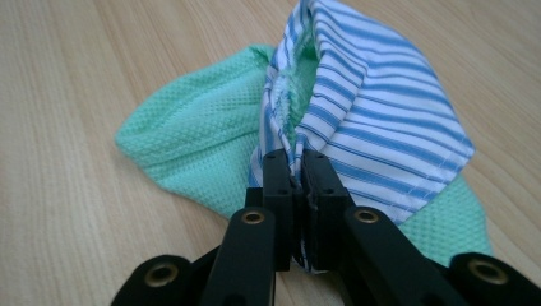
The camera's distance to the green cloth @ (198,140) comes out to 114mm.
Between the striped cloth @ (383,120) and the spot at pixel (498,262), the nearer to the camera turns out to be the spot at pixel (498,262).
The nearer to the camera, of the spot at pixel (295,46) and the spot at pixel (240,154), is the spot at pixel (240,154).
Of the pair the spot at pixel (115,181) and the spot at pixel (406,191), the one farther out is the spot at pixel (115,181).
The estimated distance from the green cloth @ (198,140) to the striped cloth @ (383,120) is 82mm.
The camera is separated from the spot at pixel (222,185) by 106mm.
